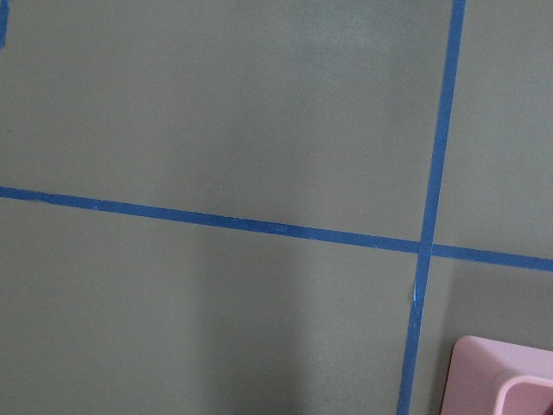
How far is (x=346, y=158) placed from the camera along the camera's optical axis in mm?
336

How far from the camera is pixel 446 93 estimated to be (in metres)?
0.33

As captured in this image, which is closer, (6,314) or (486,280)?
(486,280)

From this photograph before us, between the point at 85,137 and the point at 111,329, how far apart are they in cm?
17.4

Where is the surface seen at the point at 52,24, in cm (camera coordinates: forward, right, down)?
(36.0, -20.4, -16.4)

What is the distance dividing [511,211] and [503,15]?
0.16 metres

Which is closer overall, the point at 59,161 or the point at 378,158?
the point at 378,158

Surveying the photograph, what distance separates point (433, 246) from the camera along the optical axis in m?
0.33

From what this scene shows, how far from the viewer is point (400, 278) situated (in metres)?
0.33

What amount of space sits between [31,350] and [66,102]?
0.748ft

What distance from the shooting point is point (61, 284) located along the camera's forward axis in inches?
14.20

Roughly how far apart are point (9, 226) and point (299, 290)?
27.1 centimetres

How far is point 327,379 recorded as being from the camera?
34.0cm

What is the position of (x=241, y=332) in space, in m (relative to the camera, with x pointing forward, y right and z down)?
(0.347, -0.031, 0.109)

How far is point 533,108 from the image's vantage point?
32.0 centimetres

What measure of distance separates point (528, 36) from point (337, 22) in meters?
0.15

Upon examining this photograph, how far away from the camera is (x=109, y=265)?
357 mm

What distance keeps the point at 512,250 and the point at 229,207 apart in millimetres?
236

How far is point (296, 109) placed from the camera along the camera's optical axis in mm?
339

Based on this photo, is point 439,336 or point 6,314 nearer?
point 439,336

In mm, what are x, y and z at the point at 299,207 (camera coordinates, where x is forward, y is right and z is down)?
(340, 19, 1)
